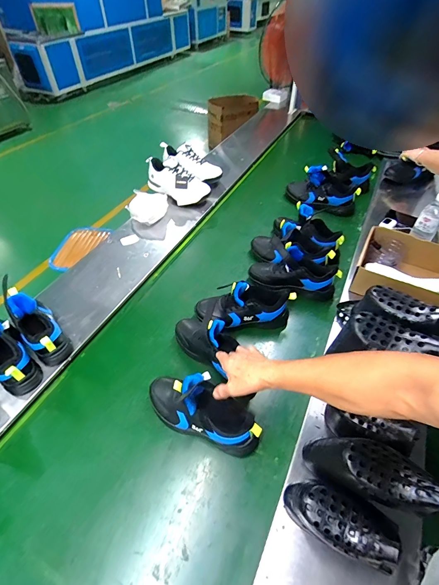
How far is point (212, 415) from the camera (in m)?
0.589
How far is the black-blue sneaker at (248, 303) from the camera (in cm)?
82.9
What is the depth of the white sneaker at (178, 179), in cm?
122.4
